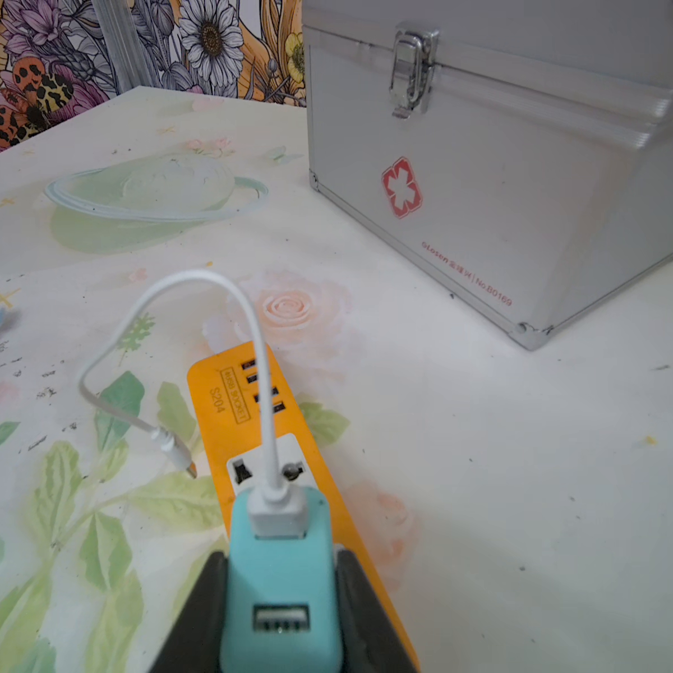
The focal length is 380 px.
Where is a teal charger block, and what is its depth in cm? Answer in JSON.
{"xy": [281, 615], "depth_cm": 7.2}
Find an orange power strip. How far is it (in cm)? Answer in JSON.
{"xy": [221, 377], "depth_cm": 19.9}
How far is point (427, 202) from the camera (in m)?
0.254
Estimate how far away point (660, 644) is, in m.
0.141
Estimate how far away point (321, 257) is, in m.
0.301
